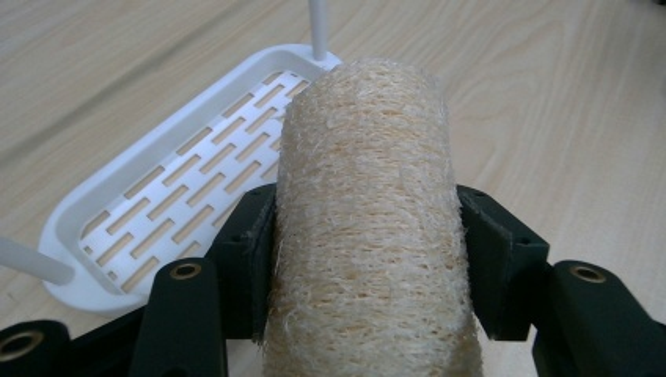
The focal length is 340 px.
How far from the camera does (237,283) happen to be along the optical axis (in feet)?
0.215

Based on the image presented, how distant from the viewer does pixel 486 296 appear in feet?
0.240

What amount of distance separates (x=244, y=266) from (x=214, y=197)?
0.106 metres

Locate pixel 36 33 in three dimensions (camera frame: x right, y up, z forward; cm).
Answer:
(-19.5, 10.2, 22.3)

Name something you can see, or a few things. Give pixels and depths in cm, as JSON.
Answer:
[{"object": "loofah", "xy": [369, 228], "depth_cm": 5.9}, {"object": "white tray", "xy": [110, 206], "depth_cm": 15.9}]

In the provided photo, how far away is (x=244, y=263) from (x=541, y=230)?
0.145 meters

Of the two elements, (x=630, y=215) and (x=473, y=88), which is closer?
(x=630, y=215)

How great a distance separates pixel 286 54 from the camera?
19.6 centimetres

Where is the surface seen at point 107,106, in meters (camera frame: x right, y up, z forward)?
(-0.129, 0.047, 0.193)

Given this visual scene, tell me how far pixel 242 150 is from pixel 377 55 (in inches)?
4.11

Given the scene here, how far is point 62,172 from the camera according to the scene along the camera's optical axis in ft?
0.564

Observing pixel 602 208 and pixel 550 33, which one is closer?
pixel 602 208

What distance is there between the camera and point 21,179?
170 millimetres

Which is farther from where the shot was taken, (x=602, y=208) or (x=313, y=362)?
(x=602, y=208)

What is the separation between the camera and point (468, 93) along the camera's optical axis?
7.79 inches

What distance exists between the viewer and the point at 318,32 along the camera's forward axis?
0.555 feet

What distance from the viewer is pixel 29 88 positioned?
20.0cm

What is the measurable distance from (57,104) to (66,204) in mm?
86
